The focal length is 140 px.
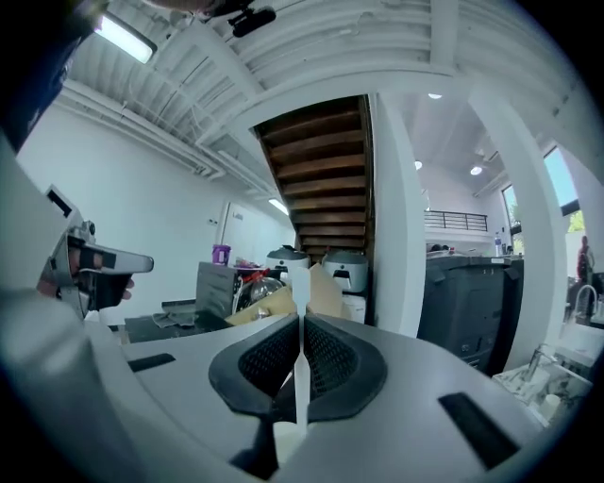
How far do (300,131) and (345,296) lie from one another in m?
1.764

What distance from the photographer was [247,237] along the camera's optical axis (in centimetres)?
311.9

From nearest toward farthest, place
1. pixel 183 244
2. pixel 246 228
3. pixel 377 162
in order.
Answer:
pixel 377 162 → pixel 183 244 → pixel 246 228

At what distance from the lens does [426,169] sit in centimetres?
399.9

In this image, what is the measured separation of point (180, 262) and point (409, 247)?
9.017 feet

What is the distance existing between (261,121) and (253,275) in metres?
1.521

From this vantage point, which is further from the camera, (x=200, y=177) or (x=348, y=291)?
(x=200, y=177)

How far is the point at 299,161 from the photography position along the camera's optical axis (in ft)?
5.601

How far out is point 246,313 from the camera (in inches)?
24.74

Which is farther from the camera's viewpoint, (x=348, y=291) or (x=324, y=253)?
(x=324, y=253)

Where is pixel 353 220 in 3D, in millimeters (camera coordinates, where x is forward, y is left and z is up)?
(2011, -739, 322)

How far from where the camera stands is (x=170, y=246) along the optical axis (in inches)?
65.93

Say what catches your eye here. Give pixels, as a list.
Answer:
- thin white toothbrush [296,283]

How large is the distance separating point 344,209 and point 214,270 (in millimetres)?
1813

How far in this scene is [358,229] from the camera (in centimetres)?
216.2

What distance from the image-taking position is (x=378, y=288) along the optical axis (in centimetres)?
139.4

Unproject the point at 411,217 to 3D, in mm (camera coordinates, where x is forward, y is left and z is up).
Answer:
(593, -527, 121)

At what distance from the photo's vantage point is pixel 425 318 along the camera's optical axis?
0.599 meters
